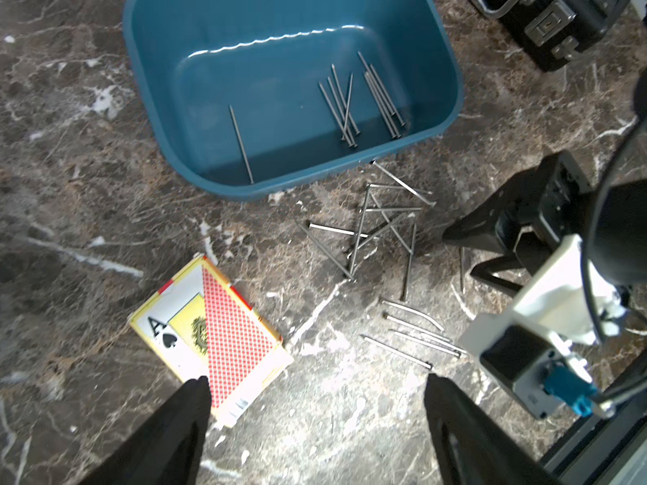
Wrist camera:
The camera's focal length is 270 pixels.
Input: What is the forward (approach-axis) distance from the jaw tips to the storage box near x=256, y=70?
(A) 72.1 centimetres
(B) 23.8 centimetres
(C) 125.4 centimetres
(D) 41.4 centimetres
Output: (B)
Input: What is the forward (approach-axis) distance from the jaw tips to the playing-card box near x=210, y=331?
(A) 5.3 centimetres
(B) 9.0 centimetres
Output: (B)
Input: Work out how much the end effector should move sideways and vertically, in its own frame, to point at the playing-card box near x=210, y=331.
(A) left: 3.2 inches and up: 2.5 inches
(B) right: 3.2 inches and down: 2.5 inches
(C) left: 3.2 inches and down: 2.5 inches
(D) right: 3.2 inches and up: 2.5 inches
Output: (C)
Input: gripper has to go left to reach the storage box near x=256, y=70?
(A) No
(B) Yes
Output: (B)
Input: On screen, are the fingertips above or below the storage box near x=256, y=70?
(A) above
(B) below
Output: (B)
